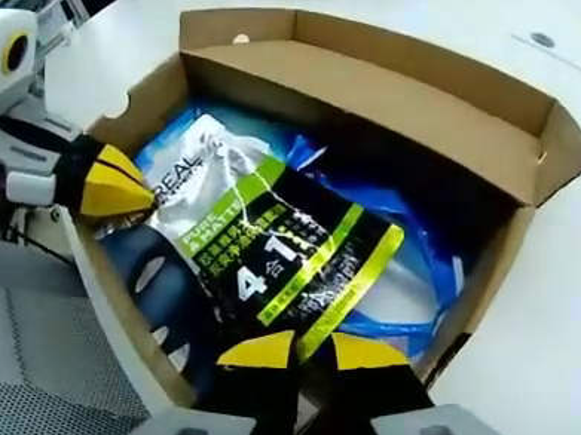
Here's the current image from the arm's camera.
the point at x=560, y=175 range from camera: 4 inches
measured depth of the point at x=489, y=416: 5 inches
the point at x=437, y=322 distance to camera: 5 inches
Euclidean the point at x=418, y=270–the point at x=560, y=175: 3 inches
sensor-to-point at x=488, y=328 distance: 6 inches
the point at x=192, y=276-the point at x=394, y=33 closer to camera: the point at x=192, y=276
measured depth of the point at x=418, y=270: 6 inches
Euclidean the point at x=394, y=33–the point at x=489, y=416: 13 inches
